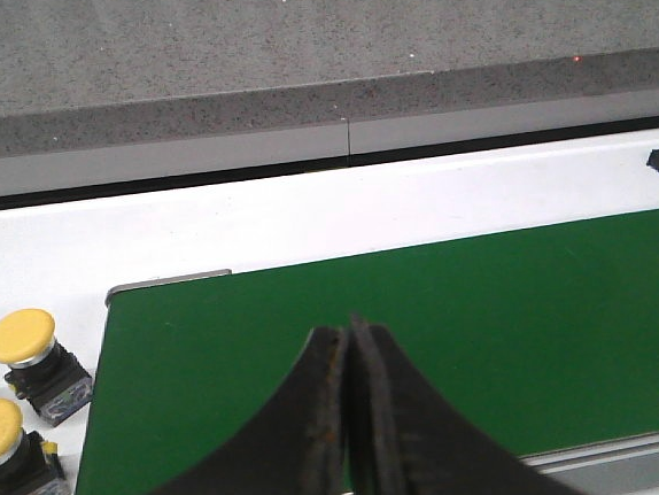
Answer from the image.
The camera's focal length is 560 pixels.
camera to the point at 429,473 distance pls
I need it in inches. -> 2.5 inches
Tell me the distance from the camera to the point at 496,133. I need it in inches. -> 22.0 inches
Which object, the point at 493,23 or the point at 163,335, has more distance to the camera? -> the point at 493,23
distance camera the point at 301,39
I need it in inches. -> 21.5 inches
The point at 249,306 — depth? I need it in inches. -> 13.8 inches
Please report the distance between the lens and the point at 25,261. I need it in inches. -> 19.3 inches
